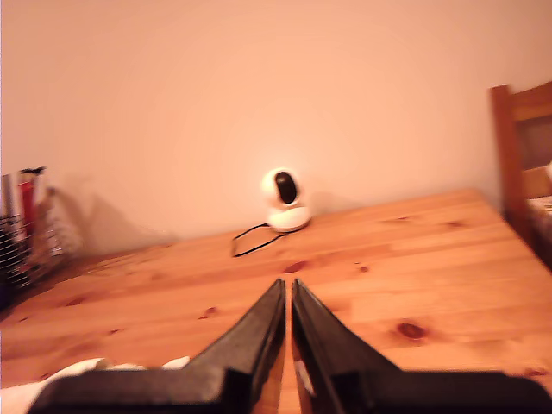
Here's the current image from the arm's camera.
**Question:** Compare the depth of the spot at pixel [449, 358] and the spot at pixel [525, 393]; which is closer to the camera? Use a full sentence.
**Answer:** Of the spot at pixel [449, 358] and the spot at pixel [525, 393], the lower depth value goes to the spot at pixel [525, 393].

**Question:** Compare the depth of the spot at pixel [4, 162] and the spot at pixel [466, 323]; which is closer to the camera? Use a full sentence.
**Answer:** Of the spot at pixel [4, 162] and the spot at pixel [466, 323], the lower depth value goes to the spot at pixel [466, 323].

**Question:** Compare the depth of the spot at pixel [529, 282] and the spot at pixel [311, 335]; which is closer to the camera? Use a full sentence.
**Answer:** Of the spot at pixel [529, 282] and the spot at pixel [311, 335], the lower depth value goes to the spot at pixel [311, 335].

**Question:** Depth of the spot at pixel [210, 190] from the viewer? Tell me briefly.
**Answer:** The depth of the spot at pixel [210, 190] is 815 millimetres.

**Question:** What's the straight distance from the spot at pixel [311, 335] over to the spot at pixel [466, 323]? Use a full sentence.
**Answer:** Going straight from the spot at pixel [311, 335] to the spot at pixel [466, 323] covers 359 millimetres.

